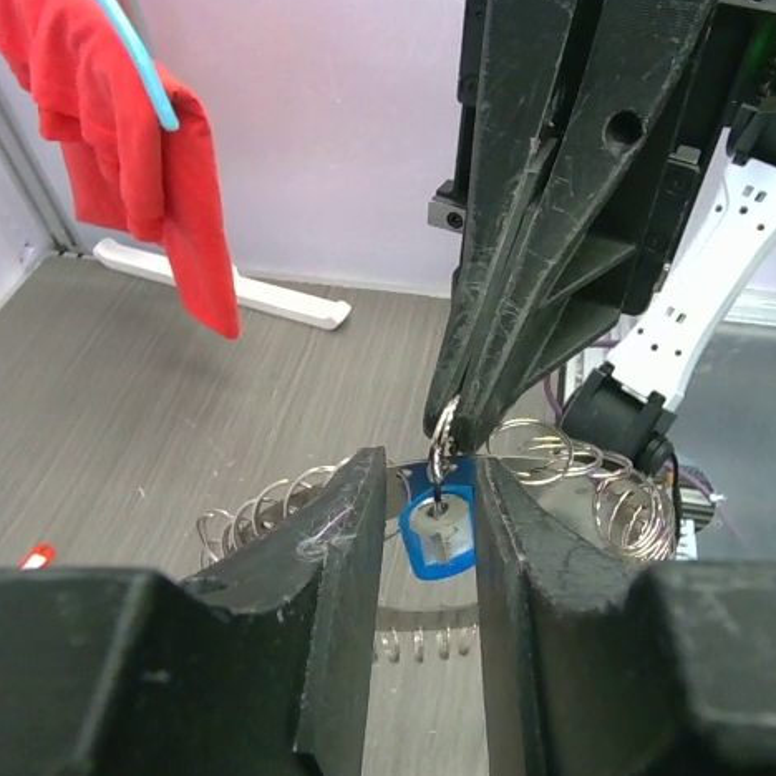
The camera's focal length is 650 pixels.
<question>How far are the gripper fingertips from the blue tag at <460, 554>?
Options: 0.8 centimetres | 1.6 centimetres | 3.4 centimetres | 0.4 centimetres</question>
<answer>3.4 centimetres</answer>
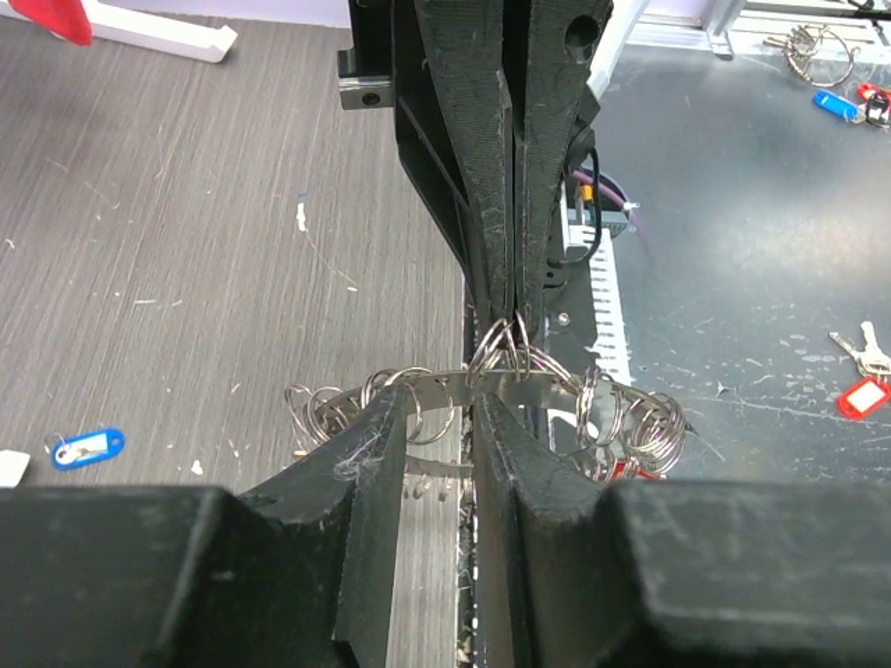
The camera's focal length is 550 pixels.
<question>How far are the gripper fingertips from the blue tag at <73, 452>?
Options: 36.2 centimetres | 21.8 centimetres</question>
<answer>36.2 centimetres</answer>
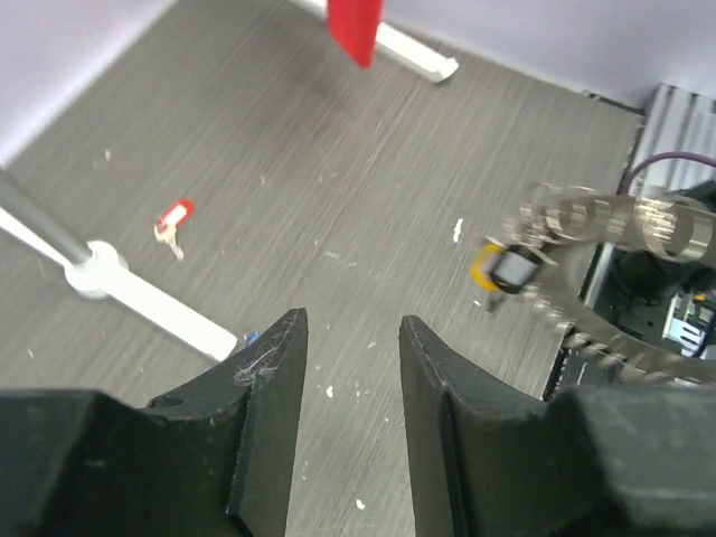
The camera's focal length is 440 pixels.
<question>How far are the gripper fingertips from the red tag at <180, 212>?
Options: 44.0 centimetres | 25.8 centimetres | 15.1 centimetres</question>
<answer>44.0 centimetres</answer>
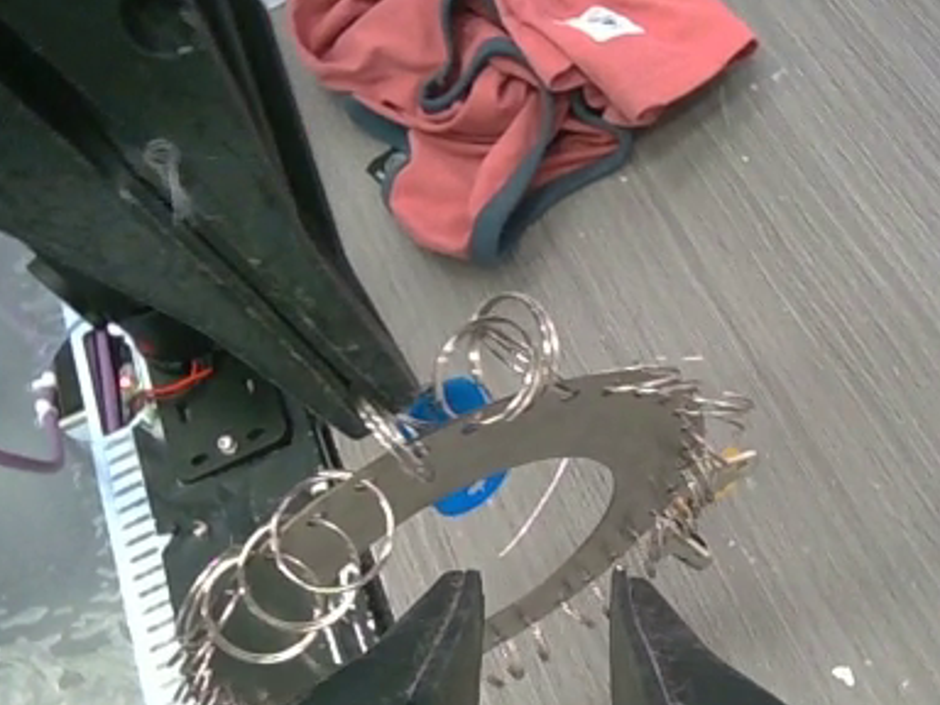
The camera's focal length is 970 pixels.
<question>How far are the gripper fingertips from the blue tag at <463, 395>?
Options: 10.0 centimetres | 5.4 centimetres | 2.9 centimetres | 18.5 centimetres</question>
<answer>5.4 centimetres</answer>
